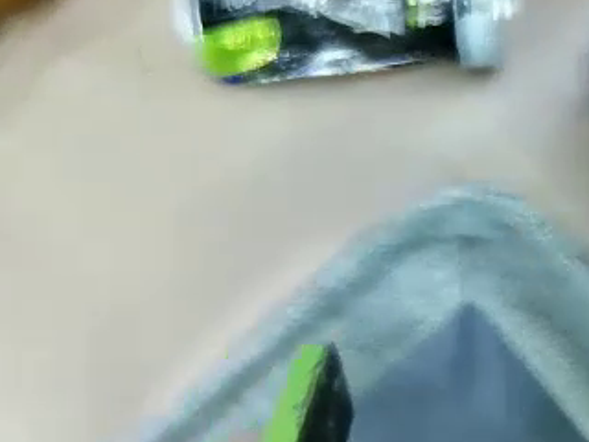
Query: how far away is the dark can at pixel x=341, y=4 from the camera in this shot
I need it in mm. A rough figure will do.
Result: 235 mm
Query: hey which is further back, point x=109, y=166 or point x=444, y=424
Result: Point x=109, y=166
Query: Relative to the camera, is point x=0, y=365 farther off than point x=518, y=85? True or false?
Result: True
Query: Which one is deeper in the image, point x=448, y=393 or point x=96, y=74?
Result: Point x=96, y=74
Query: Say whether point x=92, y=428 is located less than 180 mm from the camera that shot this. True or false?
Result: False
